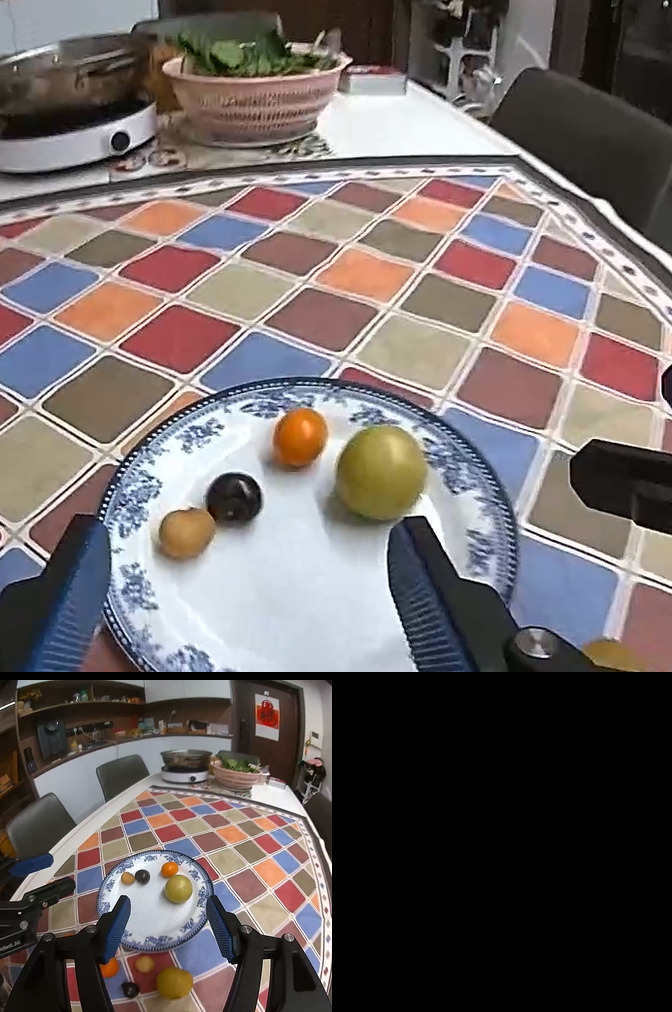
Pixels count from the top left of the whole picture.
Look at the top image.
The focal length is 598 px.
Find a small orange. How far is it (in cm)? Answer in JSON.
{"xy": [300, 438], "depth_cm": 32.2}
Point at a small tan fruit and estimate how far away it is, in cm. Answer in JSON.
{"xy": [185, 530], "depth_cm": 28.4}
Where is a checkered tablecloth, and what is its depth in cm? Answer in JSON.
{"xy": [276, 290], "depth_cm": 48.0}
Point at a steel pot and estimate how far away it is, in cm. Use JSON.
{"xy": [67, 101], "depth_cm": 65.7}
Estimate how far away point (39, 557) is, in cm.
29.5
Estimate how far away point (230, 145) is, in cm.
74.4
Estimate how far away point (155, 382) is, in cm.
40.0
